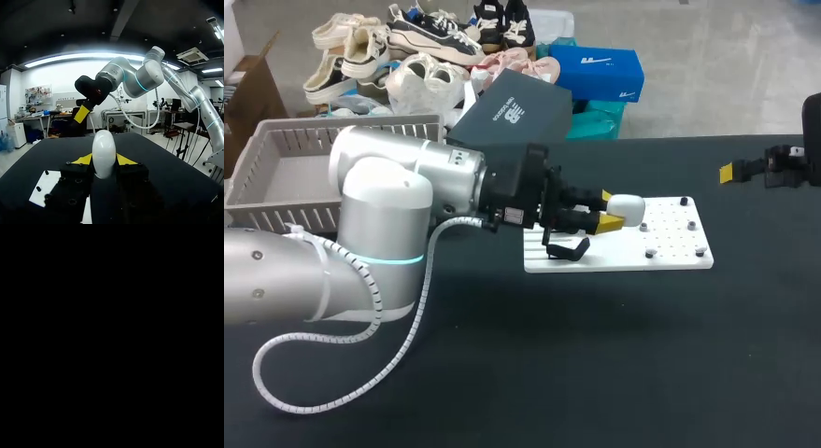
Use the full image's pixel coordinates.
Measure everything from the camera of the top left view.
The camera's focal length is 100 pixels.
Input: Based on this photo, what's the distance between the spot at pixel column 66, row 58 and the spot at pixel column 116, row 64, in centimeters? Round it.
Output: 289 cm
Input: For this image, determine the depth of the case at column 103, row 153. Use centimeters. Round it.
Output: 9 cm
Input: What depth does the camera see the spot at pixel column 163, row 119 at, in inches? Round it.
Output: 135 in
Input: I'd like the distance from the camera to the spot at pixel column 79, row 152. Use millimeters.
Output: 409 mm
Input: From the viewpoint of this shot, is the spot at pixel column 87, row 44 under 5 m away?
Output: Yes
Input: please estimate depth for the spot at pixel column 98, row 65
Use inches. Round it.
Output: 119 in
